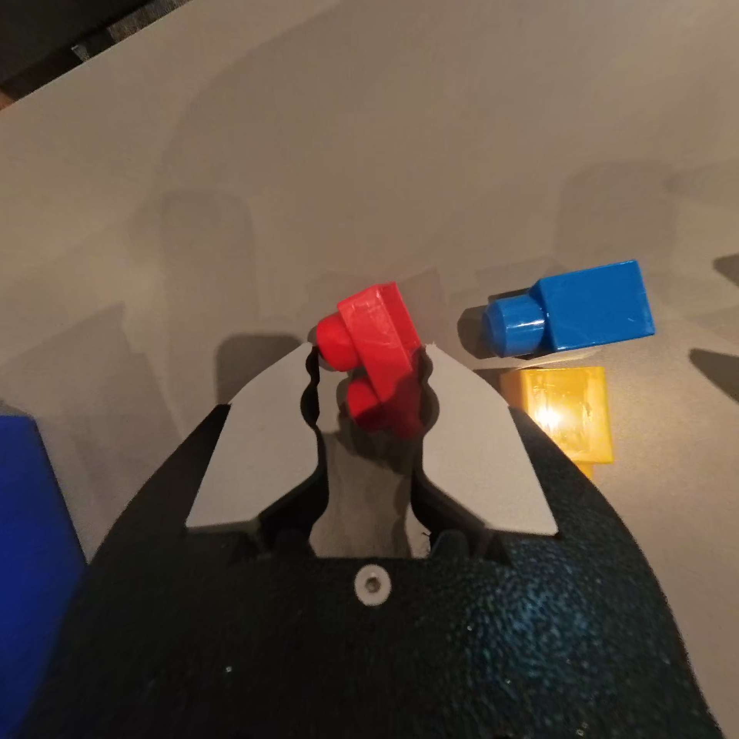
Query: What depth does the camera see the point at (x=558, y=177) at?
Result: Approximately 16.1 cm
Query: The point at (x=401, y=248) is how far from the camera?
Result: Approximately 16.9 cm
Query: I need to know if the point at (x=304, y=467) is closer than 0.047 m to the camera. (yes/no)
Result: No
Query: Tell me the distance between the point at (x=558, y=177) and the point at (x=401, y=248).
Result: Approximately 8.8 cm
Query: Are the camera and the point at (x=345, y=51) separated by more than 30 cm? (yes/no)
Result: No
